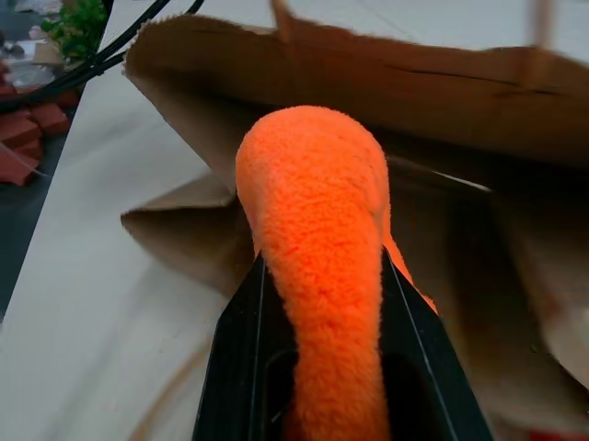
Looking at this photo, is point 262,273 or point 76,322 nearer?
point 262,273

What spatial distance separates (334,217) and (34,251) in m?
0.20

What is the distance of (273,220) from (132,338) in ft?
0.44

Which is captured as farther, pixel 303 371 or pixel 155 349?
pixel 155 349

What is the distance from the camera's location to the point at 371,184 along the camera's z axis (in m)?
0.07

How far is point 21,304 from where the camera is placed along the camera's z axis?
17.7cm

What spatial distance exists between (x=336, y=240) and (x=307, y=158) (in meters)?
0.02

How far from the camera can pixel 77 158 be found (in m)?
0.25

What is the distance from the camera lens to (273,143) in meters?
0.07

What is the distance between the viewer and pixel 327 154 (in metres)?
0.07

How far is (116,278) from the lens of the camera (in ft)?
0.60

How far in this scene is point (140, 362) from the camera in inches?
6.16

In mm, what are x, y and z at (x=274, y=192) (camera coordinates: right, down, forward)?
(-3, -5, 65)

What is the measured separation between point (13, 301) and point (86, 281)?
0.116 ft

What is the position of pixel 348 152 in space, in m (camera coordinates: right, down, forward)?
(0.011, -0.013, 0.069)

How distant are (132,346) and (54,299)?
5.3 centimetres

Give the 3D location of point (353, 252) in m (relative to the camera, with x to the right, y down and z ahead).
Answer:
(0.011, 0.005, 0.060)

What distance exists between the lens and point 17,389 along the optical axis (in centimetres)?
14.9

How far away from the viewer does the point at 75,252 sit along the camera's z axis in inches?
7.77

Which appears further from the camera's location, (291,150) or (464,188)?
(464,188)

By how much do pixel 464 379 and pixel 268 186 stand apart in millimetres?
45
